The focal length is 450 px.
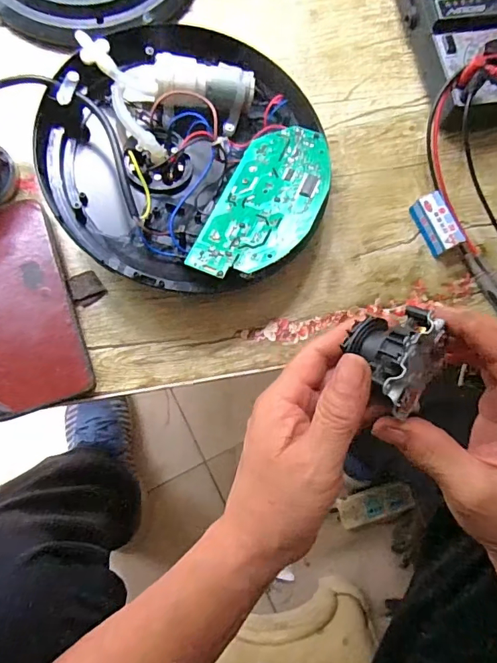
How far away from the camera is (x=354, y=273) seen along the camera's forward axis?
0.38 metres

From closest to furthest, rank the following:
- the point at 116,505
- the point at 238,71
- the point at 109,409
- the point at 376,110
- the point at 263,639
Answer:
1. the point at 238,71
2. the point at 376,110
3. the point at 116,505
4. the point at 263,639
5. the point at 109,409

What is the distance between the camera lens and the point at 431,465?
0.857 feet

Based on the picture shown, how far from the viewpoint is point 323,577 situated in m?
0.77

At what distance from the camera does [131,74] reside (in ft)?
1.14

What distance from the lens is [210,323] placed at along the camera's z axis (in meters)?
0.37

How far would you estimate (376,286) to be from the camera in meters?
0.38

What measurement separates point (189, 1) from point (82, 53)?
0.473ft

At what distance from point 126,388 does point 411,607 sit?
0.35m

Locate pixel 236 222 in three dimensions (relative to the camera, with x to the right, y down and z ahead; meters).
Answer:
(-0.009, -0.082, 0.340)

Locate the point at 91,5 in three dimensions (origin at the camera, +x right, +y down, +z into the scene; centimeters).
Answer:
(-13.6, -28.1, 39.0)

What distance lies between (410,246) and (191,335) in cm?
20.3

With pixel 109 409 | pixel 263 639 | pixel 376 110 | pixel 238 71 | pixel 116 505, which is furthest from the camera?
pixel 109 409

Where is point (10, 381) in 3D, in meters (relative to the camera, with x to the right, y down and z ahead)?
(-0.173, 0.036, 0.329)

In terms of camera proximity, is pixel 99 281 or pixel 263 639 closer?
pixel 99 281

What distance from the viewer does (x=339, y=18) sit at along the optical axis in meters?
0.43

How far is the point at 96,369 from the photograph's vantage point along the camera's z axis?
1.171ft

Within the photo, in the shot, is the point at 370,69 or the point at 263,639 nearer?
the point at 370,69

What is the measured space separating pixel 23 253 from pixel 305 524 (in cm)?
29.1

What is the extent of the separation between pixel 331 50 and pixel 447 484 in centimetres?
38.7

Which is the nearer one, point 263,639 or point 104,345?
point 104,345

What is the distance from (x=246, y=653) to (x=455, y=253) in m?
0.56

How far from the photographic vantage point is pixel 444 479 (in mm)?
260
